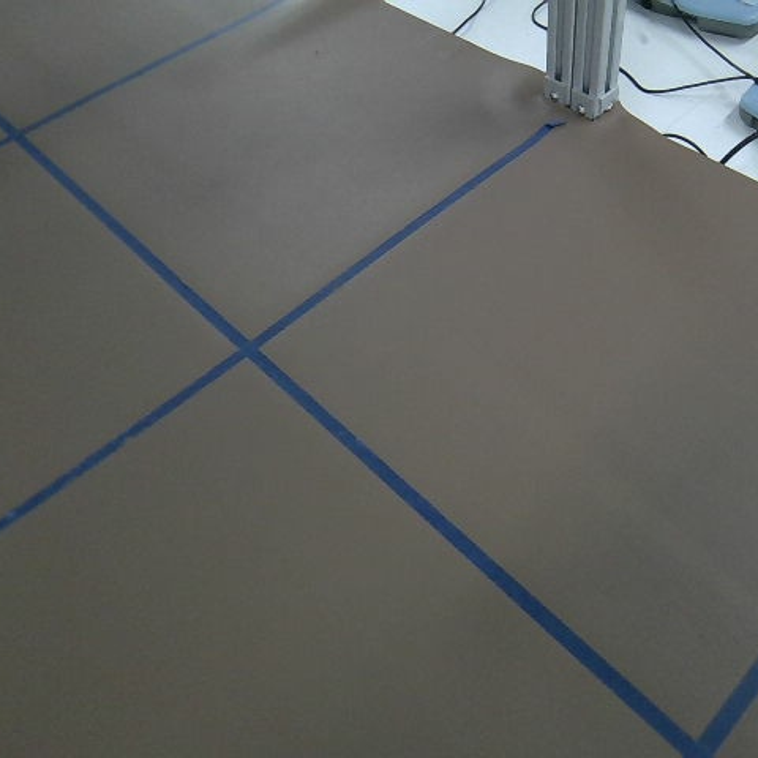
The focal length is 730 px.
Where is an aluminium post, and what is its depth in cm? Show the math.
Position in the image: (583, 54)
Edge pixels: (545, 60), (619, 60)
Size in pixels = 619 - 545 = 74 px
Real size: about 6.9 cm
Depth = focal length * real size / size in pixels = 730 * 6.9 / 74 = 68.1 cm
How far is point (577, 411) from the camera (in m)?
0.494
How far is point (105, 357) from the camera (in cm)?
54.3
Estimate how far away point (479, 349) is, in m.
0.529
